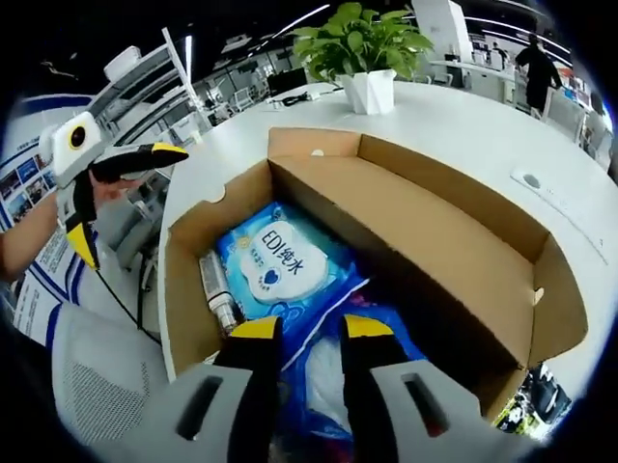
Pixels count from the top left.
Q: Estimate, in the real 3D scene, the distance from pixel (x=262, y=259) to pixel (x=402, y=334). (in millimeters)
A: About 145 mm apart.
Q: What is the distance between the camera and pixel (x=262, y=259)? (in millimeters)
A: 199 mm.
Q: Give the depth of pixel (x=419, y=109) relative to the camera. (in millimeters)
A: About 445 mm from the camera.
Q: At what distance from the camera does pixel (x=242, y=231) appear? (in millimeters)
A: It's 245 mm away.
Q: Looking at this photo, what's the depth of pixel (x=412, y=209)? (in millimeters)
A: Looks like 152 mm.
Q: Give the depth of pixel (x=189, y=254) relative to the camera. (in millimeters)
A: It's 226 mm away.
